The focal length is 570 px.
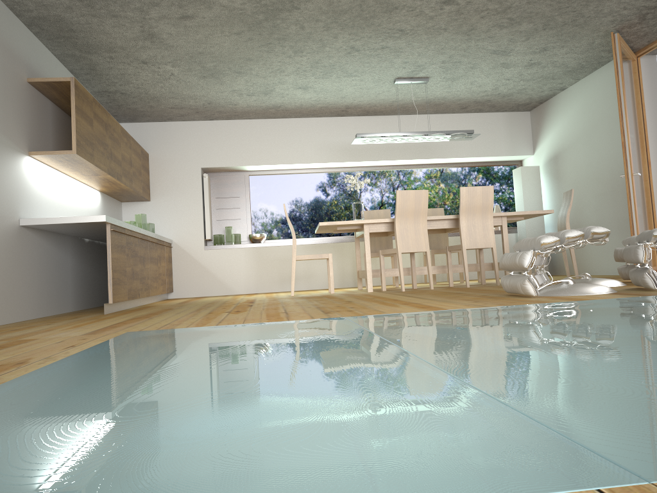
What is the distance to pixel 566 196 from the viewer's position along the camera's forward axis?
6705 mm

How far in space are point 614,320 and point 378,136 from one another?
4.69 m

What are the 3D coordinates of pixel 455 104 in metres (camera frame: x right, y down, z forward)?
(1.76, -1.74, 7.90)

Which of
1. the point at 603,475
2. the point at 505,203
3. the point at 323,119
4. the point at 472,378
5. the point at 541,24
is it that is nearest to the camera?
the point at 603,475

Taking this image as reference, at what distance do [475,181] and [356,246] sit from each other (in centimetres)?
285

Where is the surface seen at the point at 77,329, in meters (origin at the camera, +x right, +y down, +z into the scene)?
(-1.43, 0.57, 3.24)

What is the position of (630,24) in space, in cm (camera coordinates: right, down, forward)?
(292, -198, 549)

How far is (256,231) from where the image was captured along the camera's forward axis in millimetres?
8363

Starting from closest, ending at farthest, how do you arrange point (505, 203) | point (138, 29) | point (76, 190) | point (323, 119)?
point (138, 29), point (76, 190), point (323, 119), point (505, 203)

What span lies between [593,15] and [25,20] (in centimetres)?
497

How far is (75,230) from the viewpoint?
203 inches

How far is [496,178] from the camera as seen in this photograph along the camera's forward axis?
29.0 feet

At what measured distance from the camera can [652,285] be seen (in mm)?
3533

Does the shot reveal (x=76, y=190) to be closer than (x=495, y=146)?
Yes

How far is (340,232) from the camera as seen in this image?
677cm

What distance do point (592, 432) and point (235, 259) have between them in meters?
7.27

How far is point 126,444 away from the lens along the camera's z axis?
87 centimetres

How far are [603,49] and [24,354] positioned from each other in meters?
6.21

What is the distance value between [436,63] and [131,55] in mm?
3193

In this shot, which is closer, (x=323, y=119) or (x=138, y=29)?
(x=138, y=29)

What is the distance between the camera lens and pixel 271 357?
5.58 feet

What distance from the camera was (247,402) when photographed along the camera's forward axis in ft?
3.66

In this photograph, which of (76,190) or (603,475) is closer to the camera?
(603,475)
